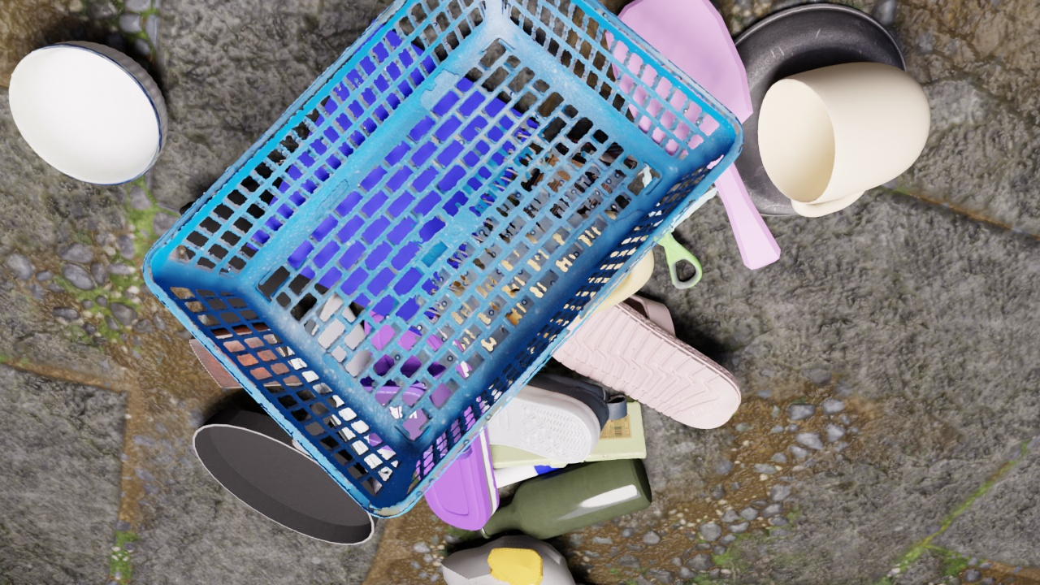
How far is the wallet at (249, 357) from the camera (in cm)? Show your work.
Edges: (189, 341), (301, 382)
Physical size parallel to the image plane ~ 12.4 cm
Size in pixels = sqrt((301 - 189)**2 + (382 - 341)**2) = 119 px
Focal length ~ 750 px
Distance = focal length * physical size / size in pixels = 750 * 12.4 / 119 = 78.2 cm
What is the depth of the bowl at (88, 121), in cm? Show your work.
Edges: (9, 110), (167, 110)
Physical size parallel to the image plane ~ 13.2 cm
Size in pixels = 167 - 9 = 158 px
Distance = focal length * physical size / size in pixels = 750 * 13.2 / 158 = 62.7 cm
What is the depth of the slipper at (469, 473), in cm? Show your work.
Edges: (408, 332), (476, 529)
Physical size parallel to the image plane ~ 20.6 cm
Size in pixels = sqrt((476 - 408)**2 + (529 - 332)**2) = 208 px
Distance = focal length * physical size / size in pixels = 750 * 20.6 / 208 = 74.3 cm
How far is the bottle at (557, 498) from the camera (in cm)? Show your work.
Edges: (482, 528), (648, 479)
Physical size parallel to the image plane ~ 20.5 cm
Size in pixels = sqrt((648 - 482)**2 + (528 - 479)**2) = 173 px
Distance = focal length * physical size / size in pixels = 750 * 20.5 / 173 = 88.9 cm
